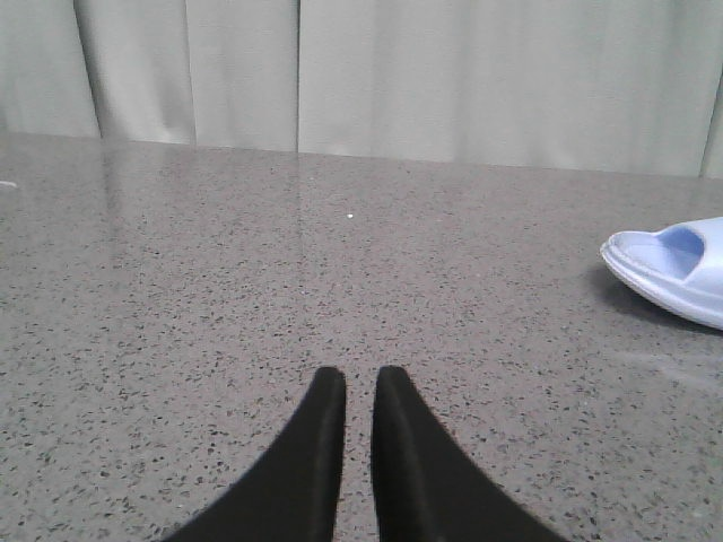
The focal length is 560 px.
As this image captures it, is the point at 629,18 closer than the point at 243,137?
Yes

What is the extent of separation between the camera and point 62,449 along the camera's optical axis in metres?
0.21

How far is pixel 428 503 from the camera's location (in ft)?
0.23

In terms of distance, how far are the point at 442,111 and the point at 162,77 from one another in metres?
0.30

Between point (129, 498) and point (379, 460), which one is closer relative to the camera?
point (379, 460)

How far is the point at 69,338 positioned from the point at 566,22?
1.688ft

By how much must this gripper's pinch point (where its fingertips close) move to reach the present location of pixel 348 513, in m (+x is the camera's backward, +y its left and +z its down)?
(-0.076, 0.004, 0.058)

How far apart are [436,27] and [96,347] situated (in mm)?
446

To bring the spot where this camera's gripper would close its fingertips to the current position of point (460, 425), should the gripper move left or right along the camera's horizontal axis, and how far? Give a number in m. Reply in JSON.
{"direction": "right", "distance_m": 0.041}

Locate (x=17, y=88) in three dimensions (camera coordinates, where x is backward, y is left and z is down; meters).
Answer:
(-0.640, 0.392, -0.182)

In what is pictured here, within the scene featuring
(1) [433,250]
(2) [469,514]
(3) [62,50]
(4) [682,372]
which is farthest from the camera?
(3) [62,50]

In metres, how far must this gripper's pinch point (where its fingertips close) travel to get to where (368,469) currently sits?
0.11

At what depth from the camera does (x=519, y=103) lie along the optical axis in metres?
0.59

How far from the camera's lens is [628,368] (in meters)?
0.28

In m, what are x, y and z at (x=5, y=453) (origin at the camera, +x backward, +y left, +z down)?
(-0.211, 0.134, 0.077)

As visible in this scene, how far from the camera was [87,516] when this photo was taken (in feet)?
0.61

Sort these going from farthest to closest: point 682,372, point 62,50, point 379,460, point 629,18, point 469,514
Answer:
1. point 62,50
2. point 629,18
3. point 682,372
4. point 379,460
5. point 469,514

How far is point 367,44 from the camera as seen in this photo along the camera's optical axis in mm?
571

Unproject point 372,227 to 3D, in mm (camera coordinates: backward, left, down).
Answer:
(-433, -8, -17)

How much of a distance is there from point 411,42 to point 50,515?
0.51 metres

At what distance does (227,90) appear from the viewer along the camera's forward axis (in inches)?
23.92

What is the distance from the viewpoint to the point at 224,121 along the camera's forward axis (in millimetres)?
623

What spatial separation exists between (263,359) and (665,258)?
24.9cm

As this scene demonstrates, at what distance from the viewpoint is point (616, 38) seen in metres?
0.55

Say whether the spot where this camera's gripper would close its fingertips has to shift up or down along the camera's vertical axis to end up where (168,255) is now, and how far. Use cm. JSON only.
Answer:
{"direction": "up", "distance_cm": 2.8}

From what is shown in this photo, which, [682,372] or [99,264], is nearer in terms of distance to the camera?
[682,372]

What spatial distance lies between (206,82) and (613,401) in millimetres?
516
